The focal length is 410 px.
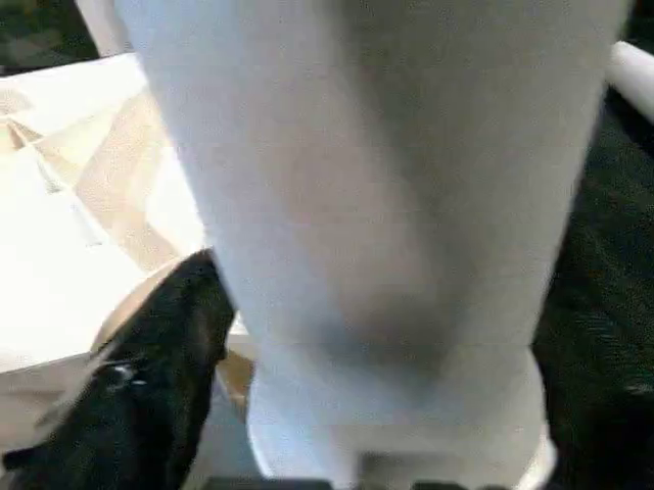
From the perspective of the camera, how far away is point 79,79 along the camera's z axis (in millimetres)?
435

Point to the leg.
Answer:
[379, 204]

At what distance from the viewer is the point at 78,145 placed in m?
0.316

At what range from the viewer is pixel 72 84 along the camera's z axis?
427 mm
